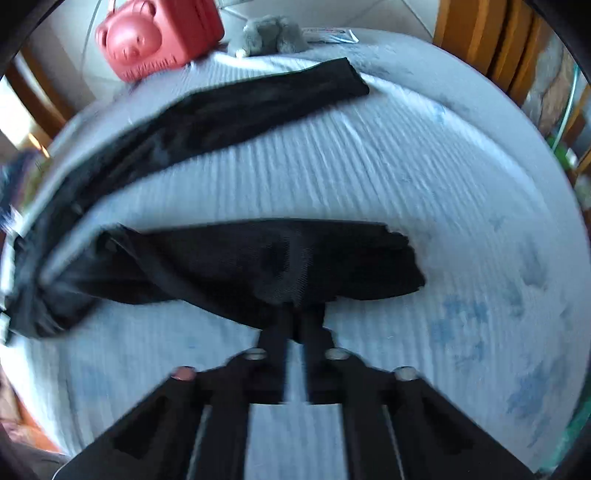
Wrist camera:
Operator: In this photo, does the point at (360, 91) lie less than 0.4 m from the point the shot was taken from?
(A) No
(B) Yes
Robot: (B) Yes
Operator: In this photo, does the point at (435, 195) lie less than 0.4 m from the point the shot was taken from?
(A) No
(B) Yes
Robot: (B) Yes
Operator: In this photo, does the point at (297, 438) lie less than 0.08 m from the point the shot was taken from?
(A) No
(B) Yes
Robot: (A) No
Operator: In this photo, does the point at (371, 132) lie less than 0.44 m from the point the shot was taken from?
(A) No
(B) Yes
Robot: (B) Yes
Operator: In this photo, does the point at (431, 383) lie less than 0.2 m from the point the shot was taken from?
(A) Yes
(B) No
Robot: (A) Yes
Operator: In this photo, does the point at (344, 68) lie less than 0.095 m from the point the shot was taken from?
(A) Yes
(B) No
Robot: (B) No
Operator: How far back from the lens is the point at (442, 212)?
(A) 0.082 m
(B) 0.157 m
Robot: (B) 0.157 m
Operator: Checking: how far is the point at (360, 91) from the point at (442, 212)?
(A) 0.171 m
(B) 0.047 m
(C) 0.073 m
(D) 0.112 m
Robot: (A) 0.171 m
